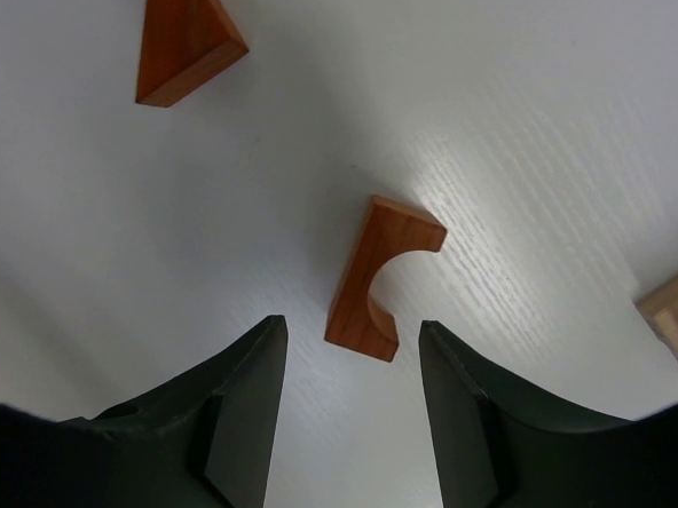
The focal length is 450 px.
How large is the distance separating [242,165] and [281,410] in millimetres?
119

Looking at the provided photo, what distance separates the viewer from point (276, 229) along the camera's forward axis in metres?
0.200

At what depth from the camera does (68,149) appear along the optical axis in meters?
0.195

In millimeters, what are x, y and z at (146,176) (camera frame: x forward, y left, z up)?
(196, 82, 33)

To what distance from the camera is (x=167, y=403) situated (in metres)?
0.078

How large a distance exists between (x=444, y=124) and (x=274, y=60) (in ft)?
0.242

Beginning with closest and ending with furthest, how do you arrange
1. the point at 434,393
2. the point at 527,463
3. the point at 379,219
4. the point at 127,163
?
1. the point at 527,463
2. the point at 434,393
3. the point at 379,219
4. the point at 127,163

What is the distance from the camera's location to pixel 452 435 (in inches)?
3.74

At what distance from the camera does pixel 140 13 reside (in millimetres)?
181

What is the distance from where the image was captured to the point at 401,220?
0.167 metres

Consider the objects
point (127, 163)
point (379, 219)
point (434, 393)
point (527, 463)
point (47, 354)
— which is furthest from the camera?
point (47, 354)

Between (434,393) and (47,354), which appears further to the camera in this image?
(47,354)

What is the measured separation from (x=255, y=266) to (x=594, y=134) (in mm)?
156

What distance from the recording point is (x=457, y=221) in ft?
0.641

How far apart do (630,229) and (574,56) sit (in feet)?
0.257

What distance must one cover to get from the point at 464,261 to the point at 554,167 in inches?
2.16

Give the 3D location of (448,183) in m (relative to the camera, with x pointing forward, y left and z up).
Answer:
(0.192, -0.047, 0.030)

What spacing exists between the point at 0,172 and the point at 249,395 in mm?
175

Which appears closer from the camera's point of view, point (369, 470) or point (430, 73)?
point (430, 73)

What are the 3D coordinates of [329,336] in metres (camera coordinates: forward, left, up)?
(0.179, 0.004, -0.033)

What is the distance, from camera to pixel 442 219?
196 mm

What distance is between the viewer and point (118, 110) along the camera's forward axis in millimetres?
190

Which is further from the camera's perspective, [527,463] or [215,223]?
[215,223]
